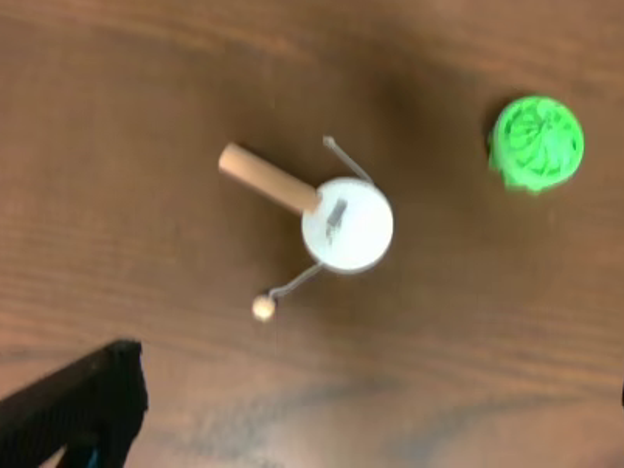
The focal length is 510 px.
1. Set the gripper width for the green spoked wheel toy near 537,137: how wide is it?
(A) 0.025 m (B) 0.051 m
B
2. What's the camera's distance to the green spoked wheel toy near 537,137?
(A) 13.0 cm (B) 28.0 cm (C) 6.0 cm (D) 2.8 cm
B
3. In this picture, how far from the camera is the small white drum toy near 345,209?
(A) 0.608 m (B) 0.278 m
B
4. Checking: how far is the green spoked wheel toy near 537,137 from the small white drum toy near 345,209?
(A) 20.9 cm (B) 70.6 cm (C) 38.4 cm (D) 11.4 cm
D
